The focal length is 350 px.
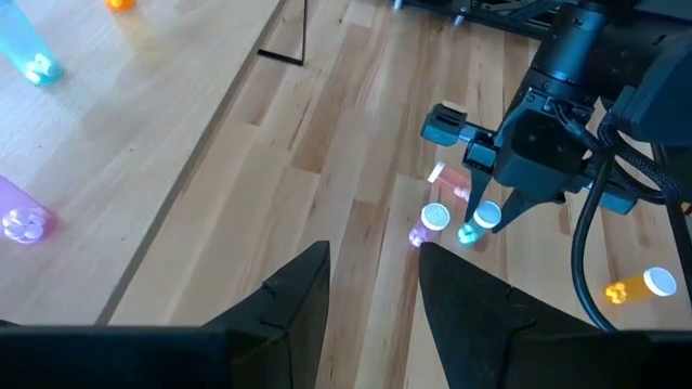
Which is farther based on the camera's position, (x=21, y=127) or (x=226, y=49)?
(x=226, y=49)

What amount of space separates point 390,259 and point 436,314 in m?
0.289

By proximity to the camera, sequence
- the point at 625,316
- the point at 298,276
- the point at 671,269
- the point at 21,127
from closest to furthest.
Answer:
1. the point at 298,276
2. the point at 21,127
3. the point at 625,316
4. the point at 671,269

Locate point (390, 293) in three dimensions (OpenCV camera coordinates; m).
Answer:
(0.046, 0.101, 0.359)

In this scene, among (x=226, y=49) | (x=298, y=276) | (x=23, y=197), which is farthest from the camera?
(x=226, y=49)

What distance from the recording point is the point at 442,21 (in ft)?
1.922

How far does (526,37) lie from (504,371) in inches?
26.49

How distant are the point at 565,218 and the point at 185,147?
0.430 meters

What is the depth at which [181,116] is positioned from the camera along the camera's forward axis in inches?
9.91

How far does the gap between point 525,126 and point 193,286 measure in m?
0.325

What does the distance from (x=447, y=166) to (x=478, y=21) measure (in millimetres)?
314

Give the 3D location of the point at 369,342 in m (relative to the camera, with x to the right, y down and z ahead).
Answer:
(0.023, 0.142, 0.334)

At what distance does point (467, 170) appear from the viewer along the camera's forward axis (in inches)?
17.46

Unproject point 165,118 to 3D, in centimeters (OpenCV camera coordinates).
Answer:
(-12.8, -5.4, 24.9)

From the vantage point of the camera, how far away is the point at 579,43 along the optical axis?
0.244 metres

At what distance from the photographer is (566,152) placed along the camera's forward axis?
258 millimetres

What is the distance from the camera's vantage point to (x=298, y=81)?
479 mm

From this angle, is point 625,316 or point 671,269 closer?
point 625,316

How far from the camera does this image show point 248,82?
18.39 inches

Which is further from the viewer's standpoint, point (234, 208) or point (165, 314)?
point (234, 208)

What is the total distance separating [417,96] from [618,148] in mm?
284

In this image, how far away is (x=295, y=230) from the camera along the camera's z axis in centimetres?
37.7

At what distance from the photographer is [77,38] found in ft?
0.898
